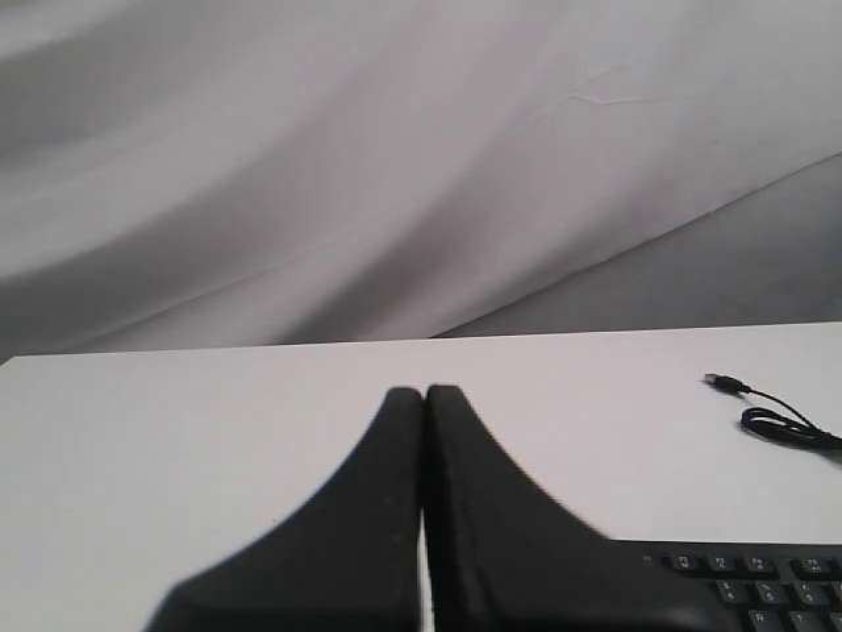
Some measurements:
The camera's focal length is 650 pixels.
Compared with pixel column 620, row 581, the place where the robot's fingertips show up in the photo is higher.
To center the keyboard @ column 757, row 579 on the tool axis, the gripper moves 5 inches to the right and 5 inches down.
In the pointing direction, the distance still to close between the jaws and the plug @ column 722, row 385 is 11 inches.
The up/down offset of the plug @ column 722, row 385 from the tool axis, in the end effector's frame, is 6 inches down.
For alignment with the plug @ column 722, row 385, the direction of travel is right.
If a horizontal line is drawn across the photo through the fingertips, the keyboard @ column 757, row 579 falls below it.
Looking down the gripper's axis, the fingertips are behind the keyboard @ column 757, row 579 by 4 inches.
